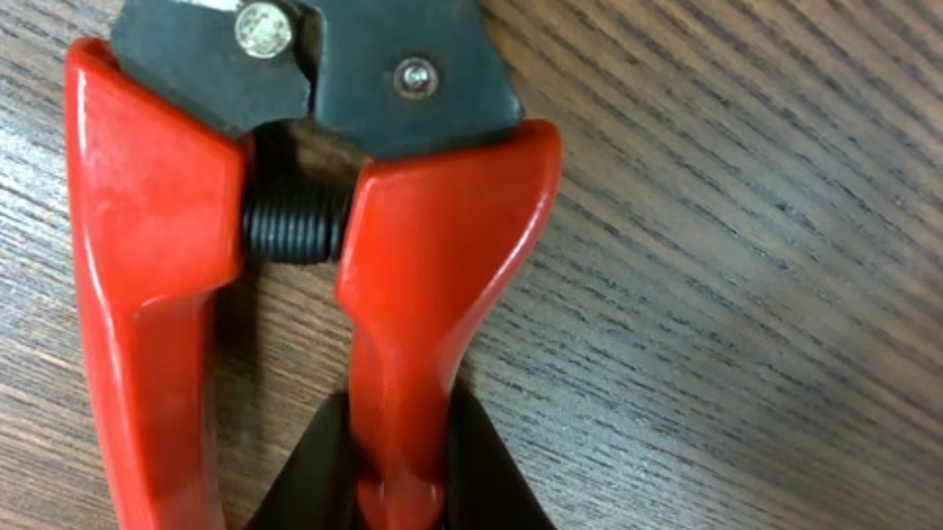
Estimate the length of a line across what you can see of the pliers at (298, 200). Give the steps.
Physical span ~ 5.2 cm
Endpoints: (71, 203), (554, 198)
Span in pixels = sqrt((554 - 71)**2 + (203 - 198)**2) = 483 px
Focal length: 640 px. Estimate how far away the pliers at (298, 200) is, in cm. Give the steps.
Distance = focal length * physical span / span in pixels = 640 * 5.2 / 483 = 6.9 cm
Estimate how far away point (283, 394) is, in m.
0.10
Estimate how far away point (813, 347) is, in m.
0.09
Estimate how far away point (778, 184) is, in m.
0.08
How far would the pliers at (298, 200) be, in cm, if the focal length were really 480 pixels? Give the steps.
Distance = focal length * physical span / span in pixels = 480 * 5.2 / 483 = 5.2 cm
